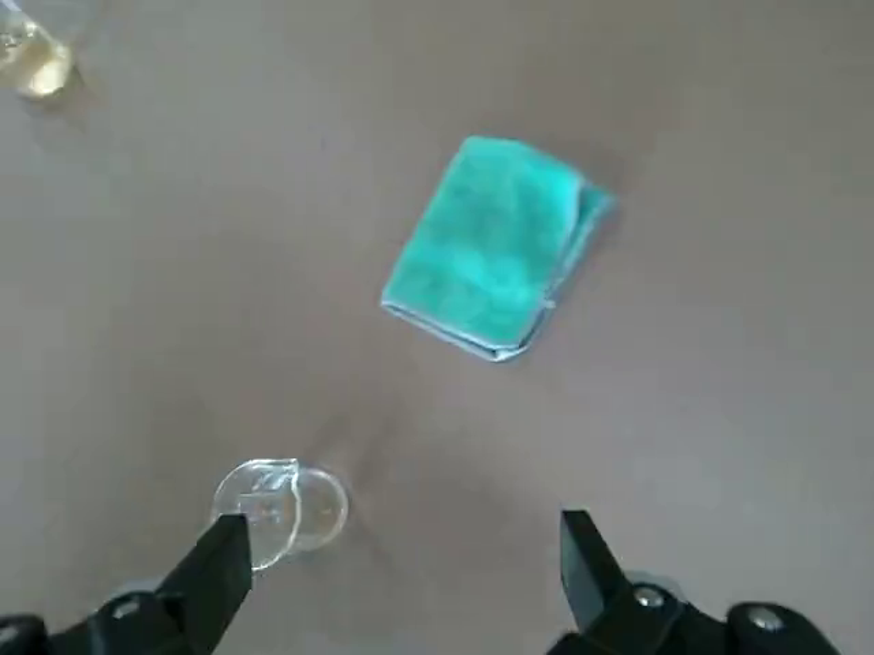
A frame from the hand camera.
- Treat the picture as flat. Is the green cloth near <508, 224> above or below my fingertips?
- Above
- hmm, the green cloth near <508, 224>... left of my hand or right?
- Right
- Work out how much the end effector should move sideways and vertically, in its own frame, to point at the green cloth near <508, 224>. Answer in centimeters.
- 5.7 centimeters right, then 10.3 centimeters up
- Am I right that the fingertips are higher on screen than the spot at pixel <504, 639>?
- Yes
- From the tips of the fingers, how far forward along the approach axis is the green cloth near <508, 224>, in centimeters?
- 22.9 centimeters
